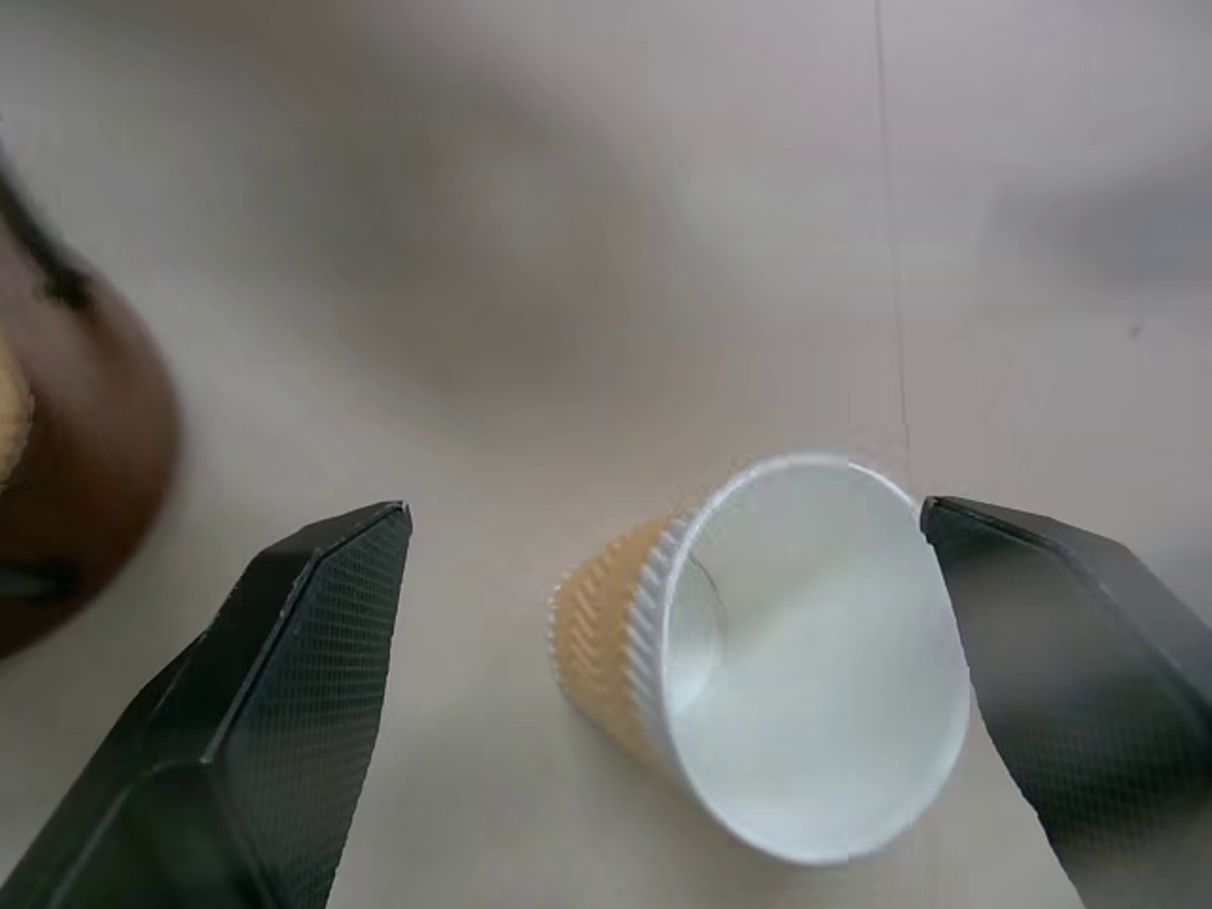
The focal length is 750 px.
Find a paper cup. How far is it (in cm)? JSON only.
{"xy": [760, 642], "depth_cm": 20.4}
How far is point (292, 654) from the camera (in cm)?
6.6
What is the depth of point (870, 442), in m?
0.27
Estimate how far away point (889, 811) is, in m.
0.14
